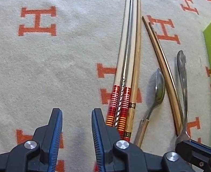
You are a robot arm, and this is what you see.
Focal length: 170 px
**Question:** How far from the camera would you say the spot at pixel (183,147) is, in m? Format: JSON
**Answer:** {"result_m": 0.158}

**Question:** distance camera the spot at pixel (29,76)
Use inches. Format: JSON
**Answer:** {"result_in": 6.2}

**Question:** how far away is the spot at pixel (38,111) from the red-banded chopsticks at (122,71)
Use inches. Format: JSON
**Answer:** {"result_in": 3.9}

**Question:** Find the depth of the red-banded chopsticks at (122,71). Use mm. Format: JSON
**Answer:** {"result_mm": 184}

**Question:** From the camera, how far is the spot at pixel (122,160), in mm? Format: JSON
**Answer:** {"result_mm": 77}

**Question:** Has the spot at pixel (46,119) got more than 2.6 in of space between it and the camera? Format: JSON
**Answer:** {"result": true}

